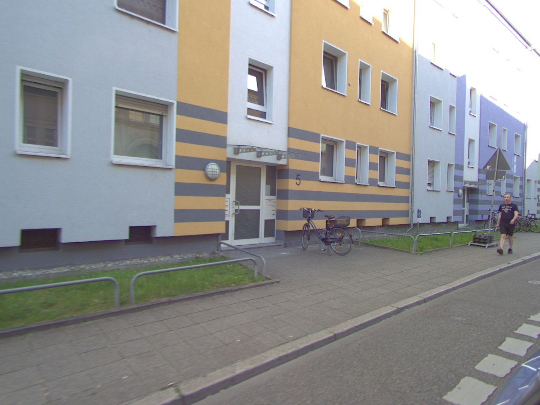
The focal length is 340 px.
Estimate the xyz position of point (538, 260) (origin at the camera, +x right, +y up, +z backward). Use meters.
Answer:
(7.53, -1.56, -9.59)

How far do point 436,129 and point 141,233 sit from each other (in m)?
13.8

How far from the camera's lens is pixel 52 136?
587 centimetres

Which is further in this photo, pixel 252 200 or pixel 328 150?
pixel 328 150

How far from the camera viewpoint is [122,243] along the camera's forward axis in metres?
6.49

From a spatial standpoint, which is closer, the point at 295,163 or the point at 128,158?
the point at 128,158

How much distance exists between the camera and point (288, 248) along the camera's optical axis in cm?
909

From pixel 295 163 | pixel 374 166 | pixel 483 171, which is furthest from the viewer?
pixel 483 171

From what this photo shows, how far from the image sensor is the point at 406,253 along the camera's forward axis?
28.9ft

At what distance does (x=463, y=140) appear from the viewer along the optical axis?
56.0 ft

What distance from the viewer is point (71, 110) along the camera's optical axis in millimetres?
5710

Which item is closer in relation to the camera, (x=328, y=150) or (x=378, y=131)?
(x=328, y=150)

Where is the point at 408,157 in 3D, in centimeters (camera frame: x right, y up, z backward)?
(574, 180, -1394)

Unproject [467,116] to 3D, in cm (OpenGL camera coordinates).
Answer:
(1018, 427, -1745)

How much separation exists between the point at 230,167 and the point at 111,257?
138 inches

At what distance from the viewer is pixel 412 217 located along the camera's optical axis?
14137 mm

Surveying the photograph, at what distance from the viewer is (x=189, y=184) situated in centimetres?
724

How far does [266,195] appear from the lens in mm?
9369

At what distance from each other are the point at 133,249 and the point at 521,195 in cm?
2570

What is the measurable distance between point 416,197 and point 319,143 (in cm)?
561

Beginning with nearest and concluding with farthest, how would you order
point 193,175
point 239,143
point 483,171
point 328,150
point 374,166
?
1. point 193,175
2. point 239,143
3. point 328,150
4. point 374,166
5. point 483,171

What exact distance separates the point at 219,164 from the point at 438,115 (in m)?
12.7

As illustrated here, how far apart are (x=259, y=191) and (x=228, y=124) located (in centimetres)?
204
